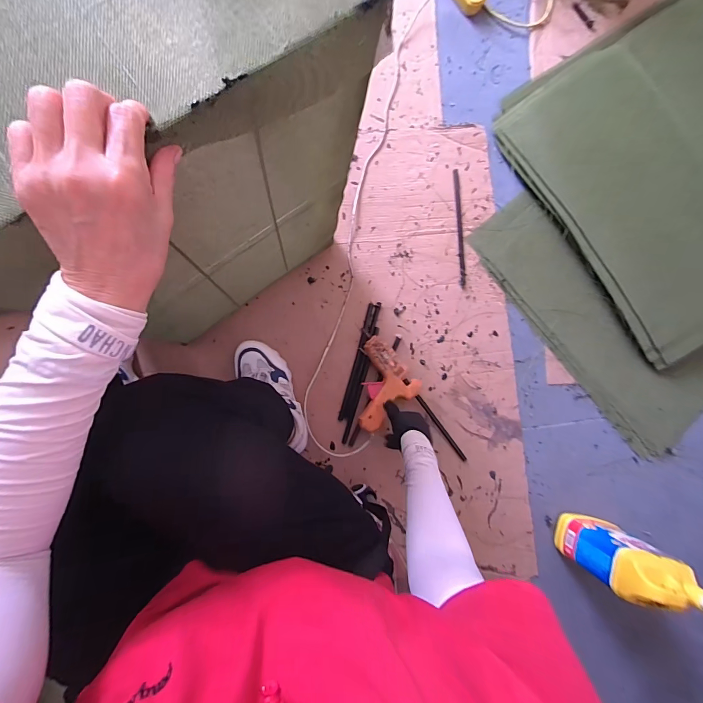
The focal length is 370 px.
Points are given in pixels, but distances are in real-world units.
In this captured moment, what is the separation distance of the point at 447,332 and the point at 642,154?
2.047 feet

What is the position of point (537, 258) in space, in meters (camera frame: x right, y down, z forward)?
(0.435, -0.216, 0.864)

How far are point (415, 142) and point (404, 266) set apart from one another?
0.945 feet

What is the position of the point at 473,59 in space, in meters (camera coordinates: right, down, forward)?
(0.292, -0.700, 0.885)

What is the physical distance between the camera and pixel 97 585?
0.384 metres

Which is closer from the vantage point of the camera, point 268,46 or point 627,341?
point 268,46

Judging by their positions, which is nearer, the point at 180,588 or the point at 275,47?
the point at 275,47

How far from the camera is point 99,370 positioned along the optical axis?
0.255 meters

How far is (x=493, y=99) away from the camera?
88.1cm

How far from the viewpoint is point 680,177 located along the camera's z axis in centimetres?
82.8

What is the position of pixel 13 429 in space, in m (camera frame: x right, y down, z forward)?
(-0.222, 0.051, 0.243)

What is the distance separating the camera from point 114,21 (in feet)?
0.836

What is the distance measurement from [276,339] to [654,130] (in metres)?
0.976

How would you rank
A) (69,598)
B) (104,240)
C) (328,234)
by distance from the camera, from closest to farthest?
(104,240) → (69,598) → (328,234)

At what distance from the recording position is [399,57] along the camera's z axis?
2.832 ft

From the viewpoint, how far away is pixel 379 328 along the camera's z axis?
831 mm

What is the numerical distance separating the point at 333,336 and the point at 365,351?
0.080 m

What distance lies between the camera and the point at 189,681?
0.791 feet

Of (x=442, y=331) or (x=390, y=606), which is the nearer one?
(x=390, y=606)

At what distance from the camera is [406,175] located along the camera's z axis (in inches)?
33.45

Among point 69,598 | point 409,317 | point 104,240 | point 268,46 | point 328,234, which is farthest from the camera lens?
point 409,317

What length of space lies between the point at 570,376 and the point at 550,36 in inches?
32.70

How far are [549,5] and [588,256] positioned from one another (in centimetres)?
62.5
